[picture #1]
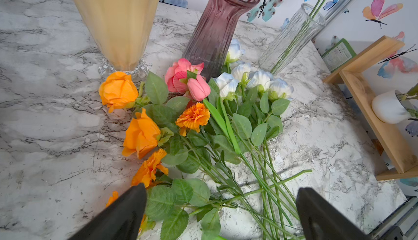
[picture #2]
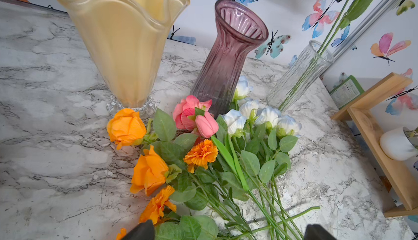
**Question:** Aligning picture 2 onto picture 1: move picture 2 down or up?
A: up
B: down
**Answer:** A: up

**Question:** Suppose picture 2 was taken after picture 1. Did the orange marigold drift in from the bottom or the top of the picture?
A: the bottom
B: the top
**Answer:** B: the top

